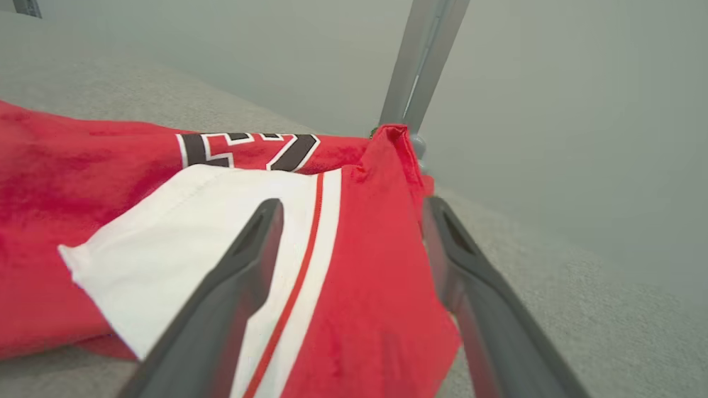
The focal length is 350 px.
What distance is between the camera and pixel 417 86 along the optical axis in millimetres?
503

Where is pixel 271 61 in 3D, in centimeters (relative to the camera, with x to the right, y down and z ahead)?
(-13.9, -23.1, 57.1)

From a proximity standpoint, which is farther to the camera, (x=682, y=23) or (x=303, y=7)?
(x=303, y=7)

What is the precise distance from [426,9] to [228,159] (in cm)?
36.5

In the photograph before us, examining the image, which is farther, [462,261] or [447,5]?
[447,5]

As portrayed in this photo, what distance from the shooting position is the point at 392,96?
52.3 cm

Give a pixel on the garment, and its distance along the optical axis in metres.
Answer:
(27, 195), 0.152 metres

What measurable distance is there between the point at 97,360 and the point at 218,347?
12.1 cm

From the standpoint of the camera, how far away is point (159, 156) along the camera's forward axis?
18.3cm

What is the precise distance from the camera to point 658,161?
43.9 cm

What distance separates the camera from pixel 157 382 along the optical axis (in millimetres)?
56

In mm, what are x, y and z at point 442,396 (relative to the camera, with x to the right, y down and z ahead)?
(41, 91, 167)

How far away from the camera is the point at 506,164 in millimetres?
518

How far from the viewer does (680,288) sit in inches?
20.32

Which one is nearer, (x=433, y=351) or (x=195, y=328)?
(x=195, y=328)

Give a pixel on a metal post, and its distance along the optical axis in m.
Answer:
[431,18], 0.445 m

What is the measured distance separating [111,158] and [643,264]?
25.73 inches

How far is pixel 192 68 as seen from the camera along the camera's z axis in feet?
2.119

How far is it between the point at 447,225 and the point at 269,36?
0.550 m
